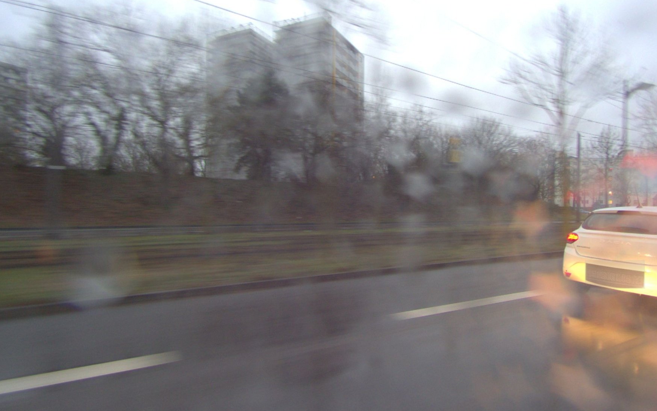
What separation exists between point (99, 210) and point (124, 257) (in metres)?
19.0

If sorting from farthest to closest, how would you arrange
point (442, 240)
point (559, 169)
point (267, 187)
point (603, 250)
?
point (267, 187), point (559, 169), point (442, 240), point (603, 250)

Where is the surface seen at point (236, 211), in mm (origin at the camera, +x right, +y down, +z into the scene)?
(-7116, 473, 29098)

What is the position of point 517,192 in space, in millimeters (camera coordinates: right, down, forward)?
(29729, -2039, 57350)

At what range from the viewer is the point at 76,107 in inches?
1135

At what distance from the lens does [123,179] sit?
29021mm

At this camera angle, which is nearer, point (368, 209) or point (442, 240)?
point (442, 240)

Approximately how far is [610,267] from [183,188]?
98.5ft

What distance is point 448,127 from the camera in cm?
1205

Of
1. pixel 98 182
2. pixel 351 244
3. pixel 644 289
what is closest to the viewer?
pixel 644 289

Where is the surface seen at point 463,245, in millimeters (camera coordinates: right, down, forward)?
(3999, 1153, 10863)

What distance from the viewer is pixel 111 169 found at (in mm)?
29641

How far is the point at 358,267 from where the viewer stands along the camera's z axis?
7.60 metres

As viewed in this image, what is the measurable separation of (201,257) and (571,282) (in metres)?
7.19

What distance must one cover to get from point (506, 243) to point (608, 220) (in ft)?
23.1

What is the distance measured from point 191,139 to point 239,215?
10.4 m

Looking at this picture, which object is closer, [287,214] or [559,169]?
[559,169]

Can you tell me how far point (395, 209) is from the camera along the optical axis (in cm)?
3841

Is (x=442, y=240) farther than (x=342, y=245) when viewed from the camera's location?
Yes

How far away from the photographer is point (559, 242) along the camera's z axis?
5.39 m

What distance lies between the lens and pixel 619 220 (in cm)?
487

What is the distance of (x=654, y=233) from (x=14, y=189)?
3117cm

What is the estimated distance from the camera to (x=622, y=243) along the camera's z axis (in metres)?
4.76
